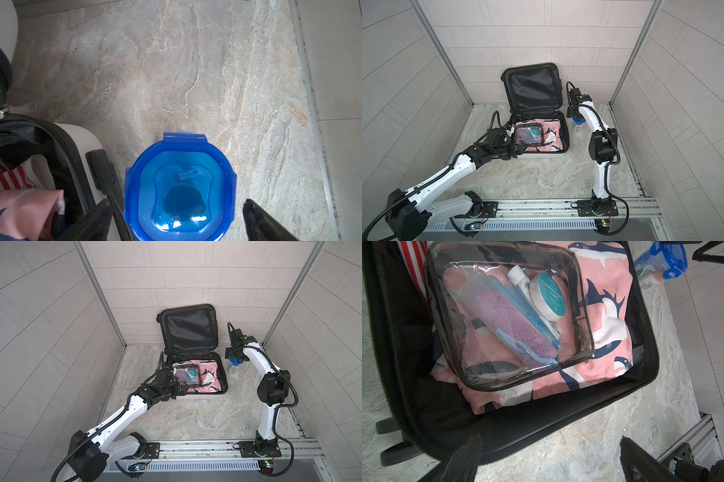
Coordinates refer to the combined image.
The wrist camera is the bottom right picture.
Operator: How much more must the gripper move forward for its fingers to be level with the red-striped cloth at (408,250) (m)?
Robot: 0.123 meters
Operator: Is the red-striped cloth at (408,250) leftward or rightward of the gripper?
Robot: left
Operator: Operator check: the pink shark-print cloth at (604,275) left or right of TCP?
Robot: right
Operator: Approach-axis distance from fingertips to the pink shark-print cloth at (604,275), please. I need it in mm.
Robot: 209 millimeters
